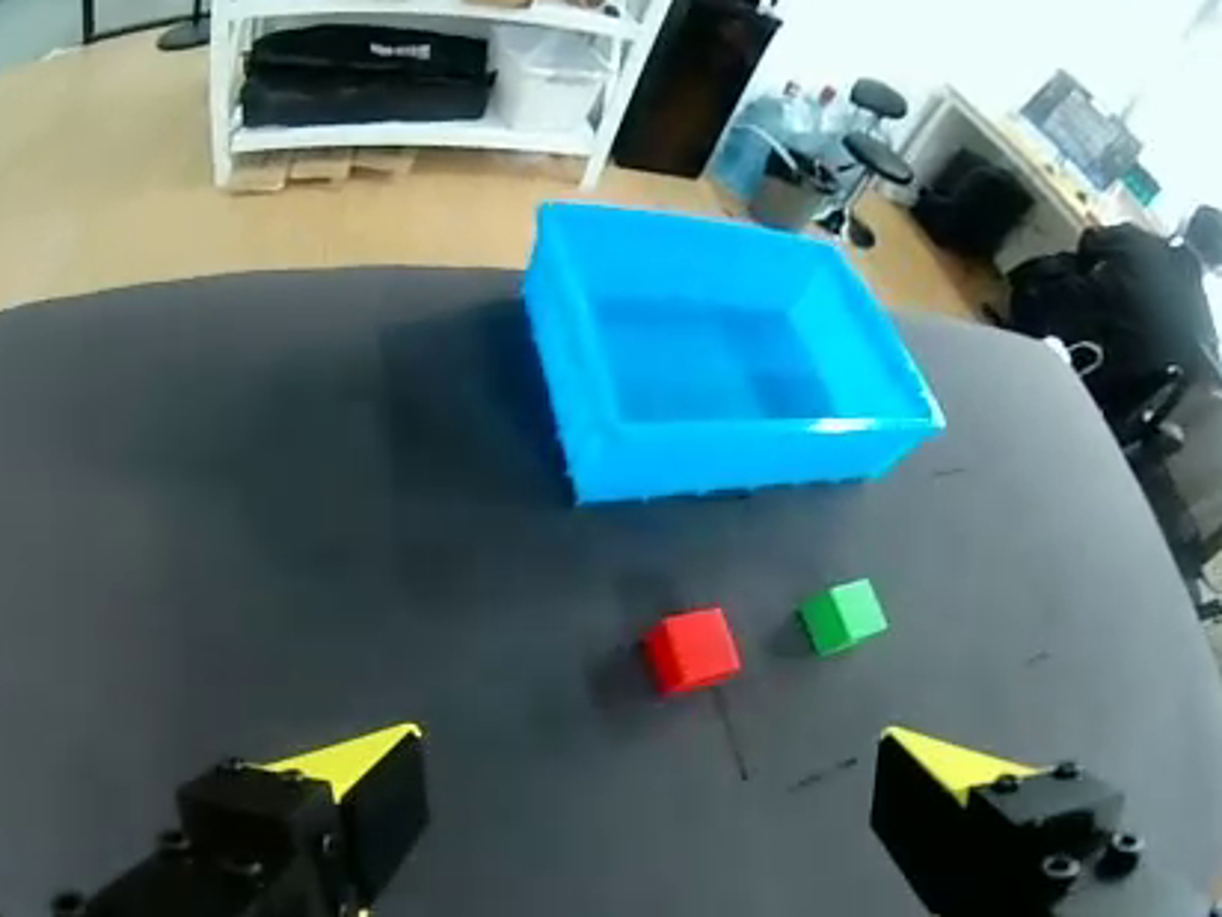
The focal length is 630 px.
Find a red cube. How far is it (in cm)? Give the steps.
Location: (689, 645)
Edges: (650, 664), (732, 637)
Span in pixels = √((732 − 650)² + (664 − 637)²) = 86 px
Physical span ≈ 3.9 cm
Depth = focal length × physical span ÷ span in pixels = 630 × 3.9 ÷ 86 = 28.6 cm
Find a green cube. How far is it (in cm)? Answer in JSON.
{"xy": [840, 615], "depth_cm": 30.7}
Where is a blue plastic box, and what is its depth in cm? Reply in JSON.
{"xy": [722, 354], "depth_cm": 41.2}
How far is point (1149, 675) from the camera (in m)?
0.443
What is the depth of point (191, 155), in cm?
127.1
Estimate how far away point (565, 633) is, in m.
0.282
